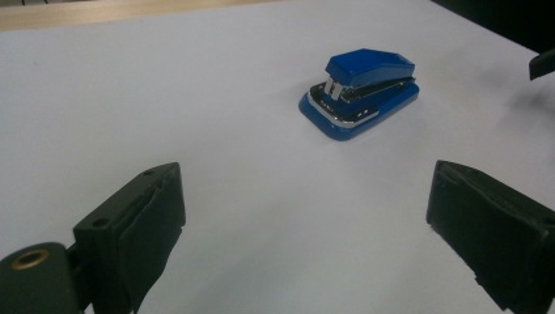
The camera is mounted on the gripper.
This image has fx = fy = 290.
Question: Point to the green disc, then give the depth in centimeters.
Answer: I can't see the green disc here.

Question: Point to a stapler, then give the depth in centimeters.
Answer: <360, 93>, 24.3 cm

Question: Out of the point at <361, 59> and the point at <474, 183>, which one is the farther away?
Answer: the point at <361, 59>

